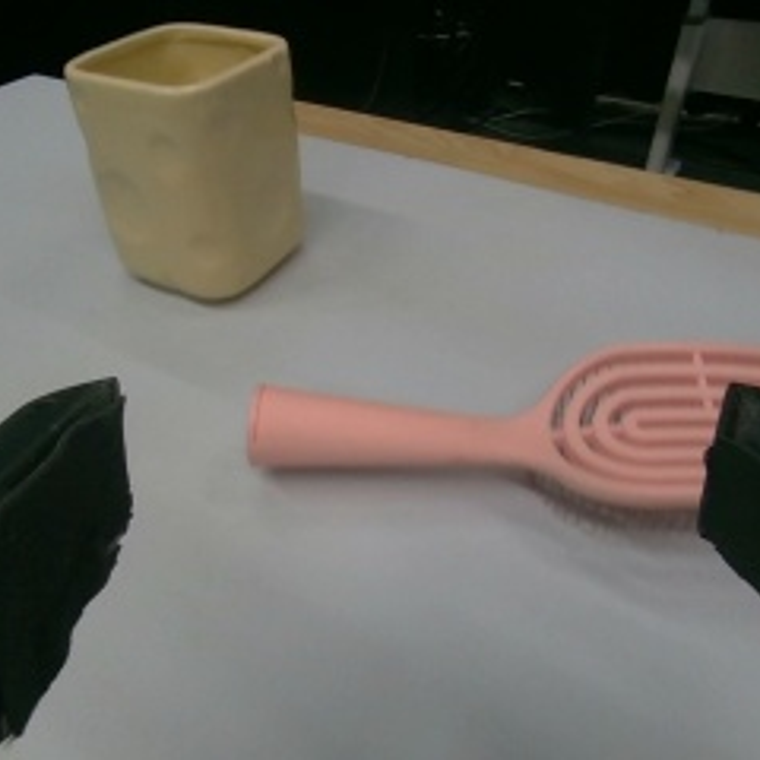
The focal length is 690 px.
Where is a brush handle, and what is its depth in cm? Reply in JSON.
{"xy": [315, 429], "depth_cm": 24.6}
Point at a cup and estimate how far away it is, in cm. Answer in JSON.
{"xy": [216, 83], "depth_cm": 28.4}
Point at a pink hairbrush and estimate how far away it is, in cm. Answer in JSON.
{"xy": [612, 435], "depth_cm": 23.8}
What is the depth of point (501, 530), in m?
0.245
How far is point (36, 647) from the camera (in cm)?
7.0
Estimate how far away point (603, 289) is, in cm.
35.0
